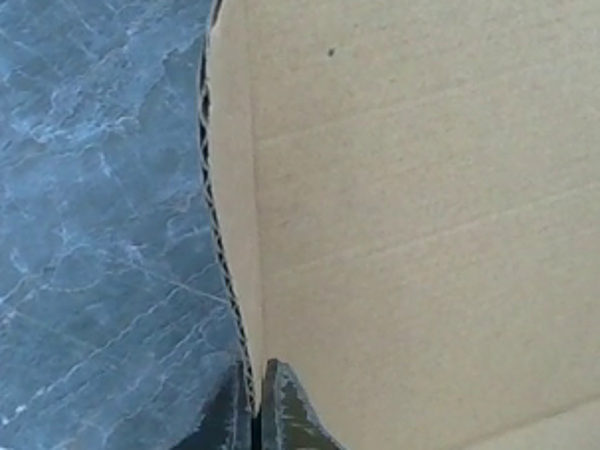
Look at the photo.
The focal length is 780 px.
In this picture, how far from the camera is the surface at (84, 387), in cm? ~29.4 cm
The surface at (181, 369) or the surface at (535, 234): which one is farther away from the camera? The surface at (181, 369)
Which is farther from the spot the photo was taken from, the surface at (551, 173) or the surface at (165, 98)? The surface at (165, 98)
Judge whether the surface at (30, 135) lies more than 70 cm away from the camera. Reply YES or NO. NO
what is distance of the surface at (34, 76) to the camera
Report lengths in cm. ~34.2 cm
